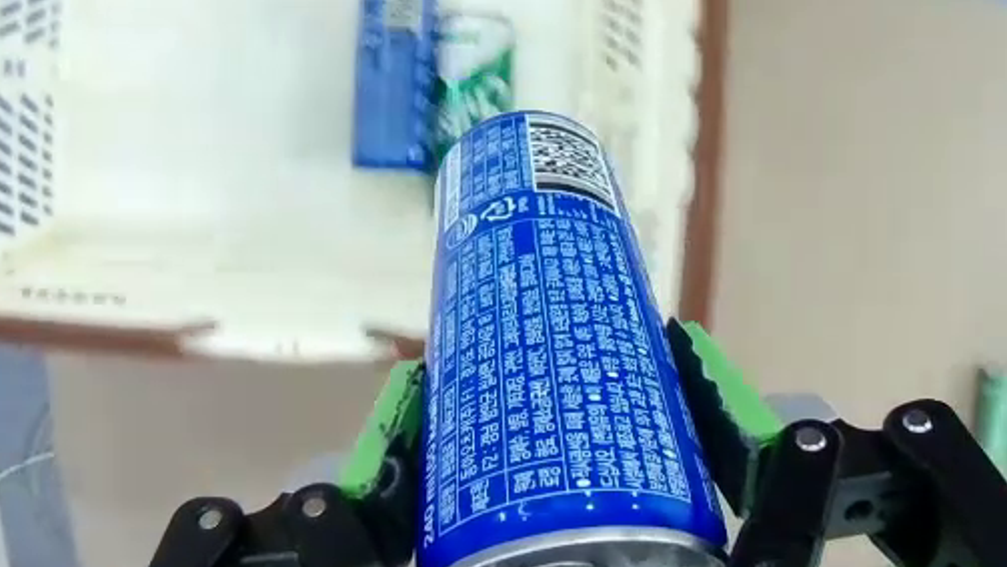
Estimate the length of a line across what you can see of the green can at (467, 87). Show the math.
True size ≈ 5.0 cm
Edge pixels: (435, 86), (513, 89)
Size in the image = sqrt((513 - 435)^2 + (89 - 86)^2) = 78 px
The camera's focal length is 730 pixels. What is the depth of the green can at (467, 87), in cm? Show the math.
Depth = focal length * true size / size in the image = 730 * 5.0 / 78 = 46.8 cm
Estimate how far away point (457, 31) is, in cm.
45.4
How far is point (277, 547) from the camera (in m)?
0.093
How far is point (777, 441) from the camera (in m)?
0.096
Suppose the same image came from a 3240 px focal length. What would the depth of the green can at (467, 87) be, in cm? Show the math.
Depth = focal length * true size / size in the image = 3240 * 5.0 / 78 = 207.7 cm
